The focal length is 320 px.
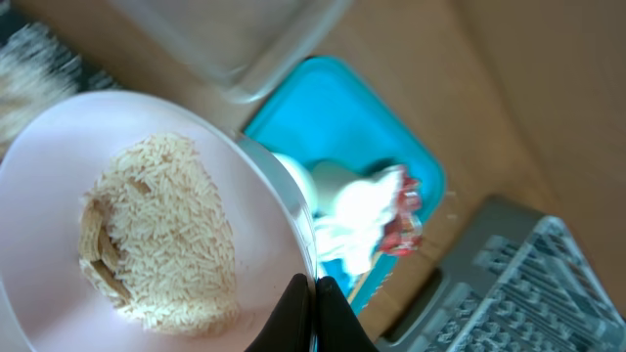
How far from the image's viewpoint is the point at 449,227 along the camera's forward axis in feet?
1.80

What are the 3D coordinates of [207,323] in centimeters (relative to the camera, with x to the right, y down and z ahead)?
(-4.6, 6.3, 13.5)

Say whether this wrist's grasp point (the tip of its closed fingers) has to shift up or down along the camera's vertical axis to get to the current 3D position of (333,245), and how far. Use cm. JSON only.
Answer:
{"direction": "down", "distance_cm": 5.7}

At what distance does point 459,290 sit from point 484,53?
374mm

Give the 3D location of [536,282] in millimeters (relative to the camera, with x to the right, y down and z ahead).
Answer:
(432, 204, 611)

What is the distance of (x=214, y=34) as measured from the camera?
0.34m

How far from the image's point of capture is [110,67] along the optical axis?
313 millimetres

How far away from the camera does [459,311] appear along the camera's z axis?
1.592 ft

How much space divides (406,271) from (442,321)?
0.09 metres

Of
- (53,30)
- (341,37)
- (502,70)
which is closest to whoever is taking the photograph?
(53,30)

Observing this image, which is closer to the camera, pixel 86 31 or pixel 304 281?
pixel 304 281

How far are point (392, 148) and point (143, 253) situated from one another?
1.261 ft

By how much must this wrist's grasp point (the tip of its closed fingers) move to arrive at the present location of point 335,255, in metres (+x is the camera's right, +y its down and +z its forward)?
(0.030, 0.076, 0.351)

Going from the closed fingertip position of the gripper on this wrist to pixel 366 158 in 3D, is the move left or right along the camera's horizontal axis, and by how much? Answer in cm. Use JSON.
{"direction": "right", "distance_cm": 7.4}

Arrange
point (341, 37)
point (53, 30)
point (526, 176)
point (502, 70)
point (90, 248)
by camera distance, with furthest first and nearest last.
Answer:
point (526, 176)
point (502, 70)
point (341, 37)
point (53, 30)
point (90, 248)

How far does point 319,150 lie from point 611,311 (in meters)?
0.69

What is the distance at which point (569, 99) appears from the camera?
440 millimetres

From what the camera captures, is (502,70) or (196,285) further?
(502,70)

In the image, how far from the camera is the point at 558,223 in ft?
1.60

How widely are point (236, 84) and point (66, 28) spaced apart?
162 mm

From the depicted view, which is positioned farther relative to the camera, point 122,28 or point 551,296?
point 551,296

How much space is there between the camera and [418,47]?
1.452ft

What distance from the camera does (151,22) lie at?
317 mm

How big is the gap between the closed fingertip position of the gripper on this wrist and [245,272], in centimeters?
5.2

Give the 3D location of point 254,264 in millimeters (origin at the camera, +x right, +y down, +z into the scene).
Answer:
(-26, 38, 137)

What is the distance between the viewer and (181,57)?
335 millimetres

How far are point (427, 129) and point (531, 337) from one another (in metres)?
0.53
